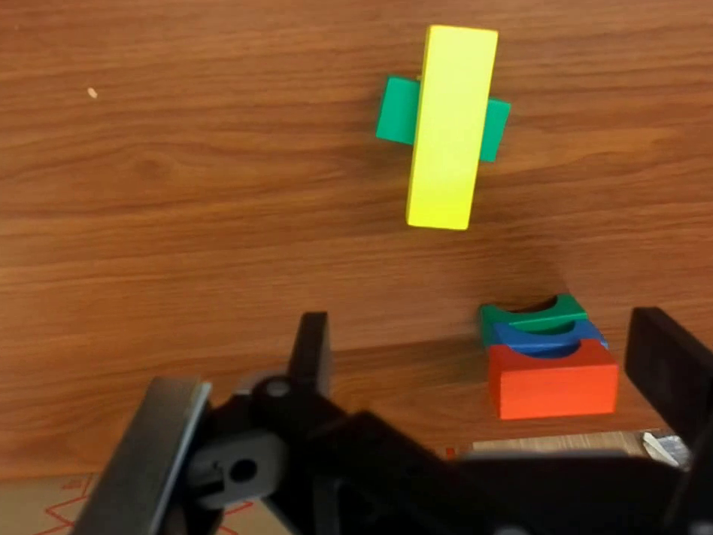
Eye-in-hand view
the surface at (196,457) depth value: 10 centimetres
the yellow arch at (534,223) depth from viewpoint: no yellow arch in this image
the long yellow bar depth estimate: 26 centimetres
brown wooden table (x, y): (169,223)
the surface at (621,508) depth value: 8 centimetres
